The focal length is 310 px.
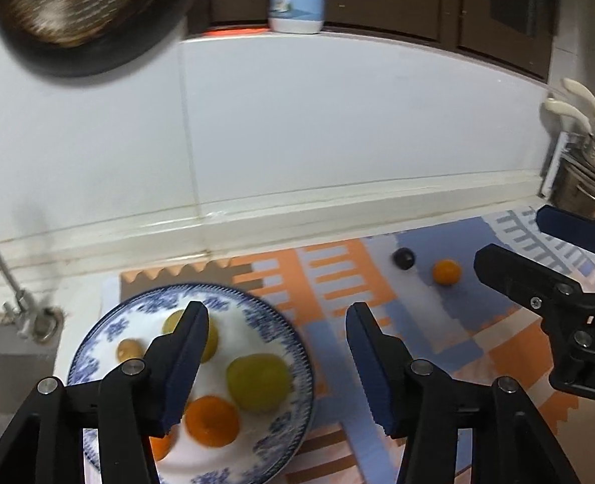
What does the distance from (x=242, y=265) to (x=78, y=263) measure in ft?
0.70

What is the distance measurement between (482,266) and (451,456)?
8.8 cm

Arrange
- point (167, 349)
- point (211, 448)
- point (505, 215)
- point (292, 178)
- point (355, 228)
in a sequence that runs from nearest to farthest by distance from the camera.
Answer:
1. point (167, 349)
2. point (211, 448)
3. point (292, 178)
4. point (355, 228)
5. point (505, 215)

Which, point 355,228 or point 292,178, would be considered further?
point 355,228

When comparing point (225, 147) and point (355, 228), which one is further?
point (355, 228)

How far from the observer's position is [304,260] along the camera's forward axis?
0.36 metres

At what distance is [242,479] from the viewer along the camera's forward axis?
0.536 ft

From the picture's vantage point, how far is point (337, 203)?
39.2 centimetres

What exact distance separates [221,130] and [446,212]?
1.212 ft

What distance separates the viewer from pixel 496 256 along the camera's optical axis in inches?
4.26

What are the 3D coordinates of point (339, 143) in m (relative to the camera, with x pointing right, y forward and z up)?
(0.051, 0.352, 0.117)

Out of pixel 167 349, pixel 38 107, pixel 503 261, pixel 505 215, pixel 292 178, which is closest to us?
pixel 167 349

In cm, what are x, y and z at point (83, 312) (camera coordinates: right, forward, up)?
(-23.7, 27.8, -8.2)

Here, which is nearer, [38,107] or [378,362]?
[378,362]

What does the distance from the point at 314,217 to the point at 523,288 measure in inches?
11.97

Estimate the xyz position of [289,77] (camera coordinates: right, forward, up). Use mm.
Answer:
(-6, 285, 168)

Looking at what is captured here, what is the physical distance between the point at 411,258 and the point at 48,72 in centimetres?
43.9

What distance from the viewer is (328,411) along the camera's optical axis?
221 millimetres

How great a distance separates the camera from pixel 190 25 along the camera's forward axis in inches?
10.55

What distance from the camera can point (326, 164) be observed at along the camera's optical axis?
36.4 cm

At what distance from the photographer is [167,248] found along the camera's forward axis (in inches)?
13.63

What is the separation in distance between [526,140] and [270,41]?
518 mm

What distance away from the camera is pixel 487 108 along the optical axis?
384 millimetres
